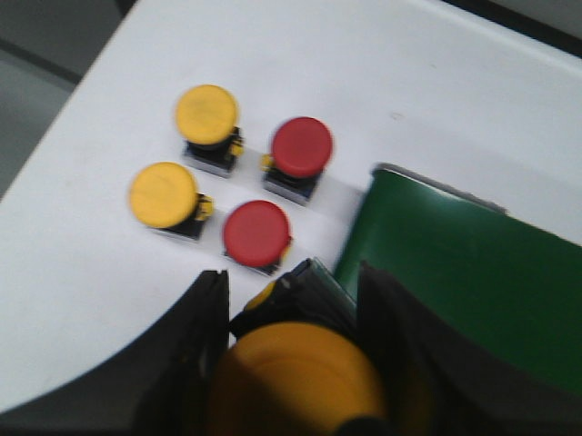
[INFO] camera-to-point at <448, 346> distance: 8.2 centimeters
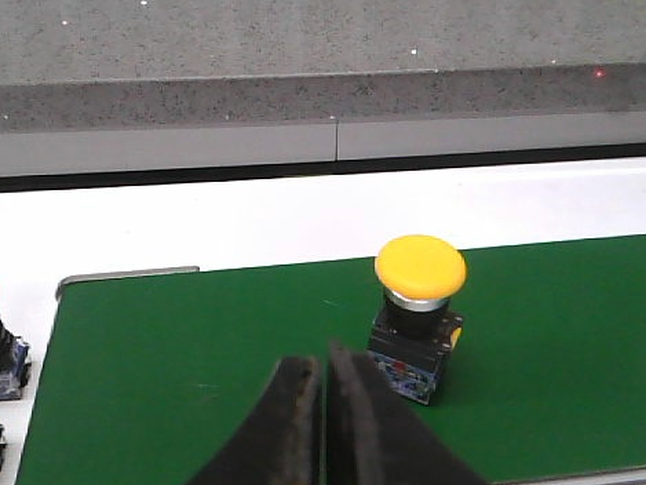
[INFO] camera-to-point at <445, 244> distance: 29.9 centimeters
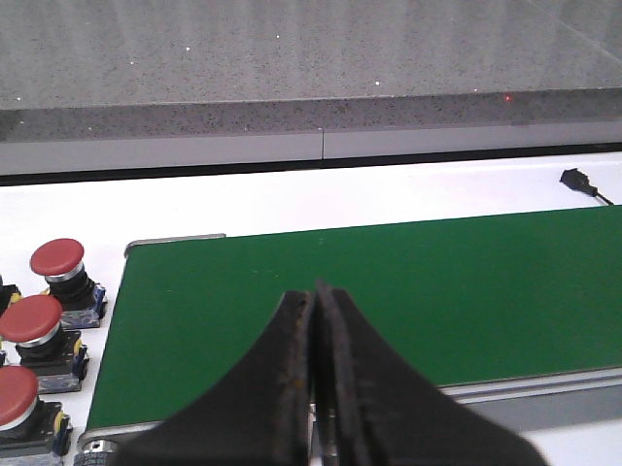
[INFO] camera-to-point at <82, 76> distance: 55.2 centimeters
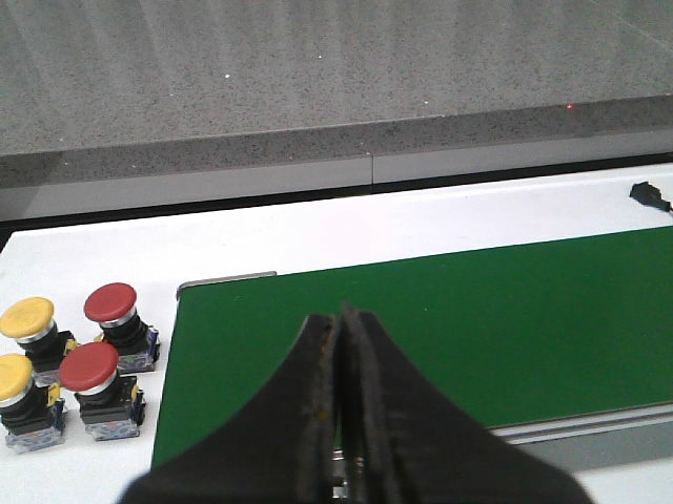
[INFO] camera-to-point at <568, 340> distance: 34.7 centimeters
